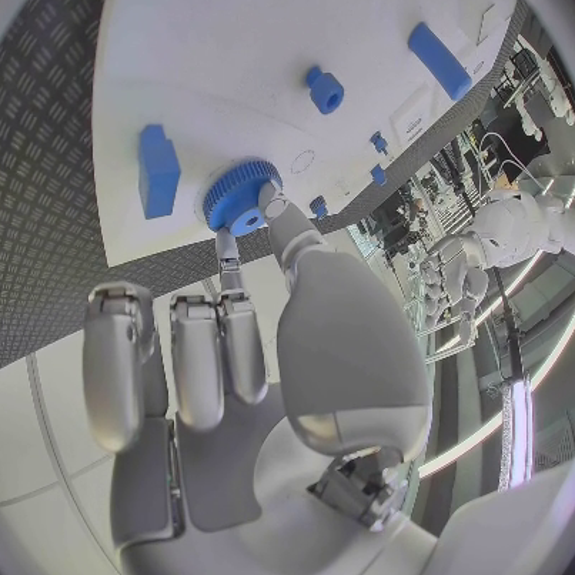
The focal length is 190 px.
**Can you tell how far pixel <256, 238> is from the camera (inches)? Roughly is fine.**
10 in

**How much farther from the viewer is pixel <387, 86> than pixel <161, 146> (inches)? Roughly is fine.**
2 in

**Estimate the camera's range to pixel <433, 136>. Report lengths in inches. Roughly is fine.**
12 in

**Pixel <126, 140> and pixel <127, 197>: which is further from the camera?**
pixel <127, 197>

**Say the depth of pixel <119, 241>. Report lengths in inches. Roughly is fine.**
4 in

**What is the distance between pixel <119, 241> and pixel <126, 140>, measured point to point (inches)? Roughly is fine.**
3 in

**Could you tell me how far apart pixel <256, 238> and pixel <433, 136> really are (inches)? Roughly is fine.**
17 in

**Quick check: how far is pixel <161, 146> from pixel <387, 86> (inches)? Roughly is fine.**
6 in

